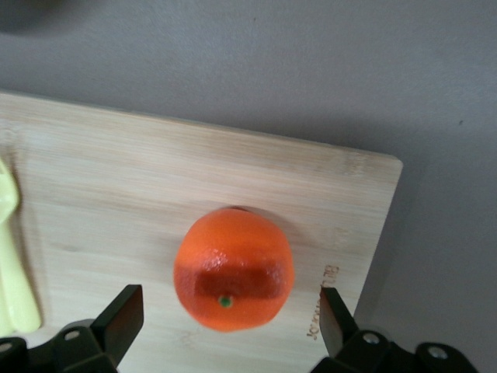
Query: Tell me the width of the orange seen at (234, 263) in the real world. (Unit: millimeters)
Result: 72
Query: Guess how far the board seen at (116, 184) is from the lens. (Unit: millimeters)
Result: 210
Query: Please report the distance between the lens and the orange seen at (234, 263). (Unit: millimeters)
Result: 168
